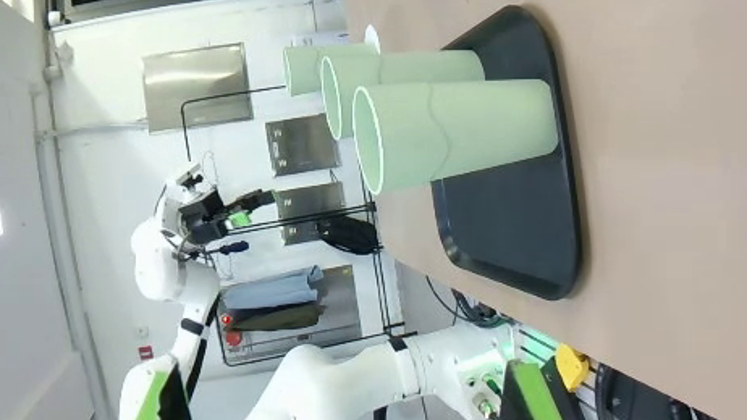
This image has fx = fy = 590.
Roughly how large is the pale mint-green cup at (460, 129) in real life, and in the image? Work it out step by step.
Actual size ≈ 16.8 cm
Opposite edges: (355, 143), (554, 118)
Apparent size = √((554 − 355)² + (143 − 118)²) = 201 px
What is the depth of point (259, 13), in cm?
428.9
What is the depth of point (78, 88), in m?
4.153
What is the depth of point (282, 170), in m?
4.319
